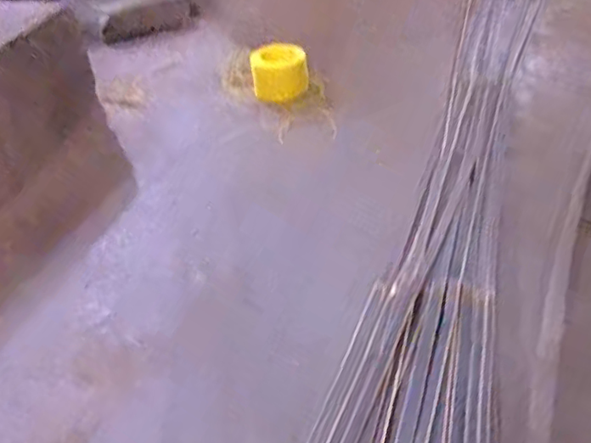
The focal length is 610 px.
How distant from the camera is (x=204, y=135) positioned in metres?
1.044

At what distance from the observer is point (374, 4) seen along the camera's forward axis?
166.5 centimetres

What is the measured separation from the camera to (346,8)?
1646 millimetres

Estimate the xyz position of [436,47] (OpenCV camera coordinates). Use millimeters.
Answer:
(363, -449, 1588)

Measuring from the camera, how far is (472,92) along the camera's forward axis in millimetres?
1028

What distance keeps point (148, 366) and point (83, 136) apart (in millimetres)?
480

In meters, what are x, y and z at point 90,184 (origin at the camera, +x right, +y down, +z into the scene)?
(-0.336, -0.061, 1.007)

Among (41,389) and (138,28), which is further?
(138,28)

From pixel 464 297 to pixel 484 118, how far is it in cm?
39.5

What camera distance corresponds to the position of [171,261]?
0.787 meters

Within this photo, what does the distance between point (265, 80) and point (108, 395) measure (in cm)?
63.4

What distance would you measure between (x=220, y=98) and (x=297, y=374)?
655 millimetres

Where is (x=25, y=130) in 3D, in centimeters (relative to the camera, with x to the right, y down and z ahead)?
(-40.6, -13.7, 92.4)

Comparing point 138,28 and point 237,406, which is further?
point 138,28

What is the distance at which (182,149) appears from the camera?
39.97 inches

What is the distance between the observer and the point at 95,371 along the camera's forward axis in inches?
26.11

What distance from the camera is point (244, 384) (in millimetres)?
628

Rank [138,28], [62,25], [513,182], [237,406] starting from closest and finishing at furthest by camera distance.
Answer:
[237,406], [513,182], [62,25], [138,28]

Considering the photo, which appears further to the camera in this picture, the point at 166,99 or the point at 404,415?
the point at 166,99

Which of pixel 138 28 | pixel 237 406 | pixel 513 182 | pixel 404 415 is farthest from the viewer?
pixel 138 28

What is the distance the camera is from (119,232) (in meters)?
0.843

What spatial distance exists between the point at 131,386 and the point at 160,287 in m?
0.139

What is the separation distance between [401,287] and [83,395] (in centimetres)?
36.0
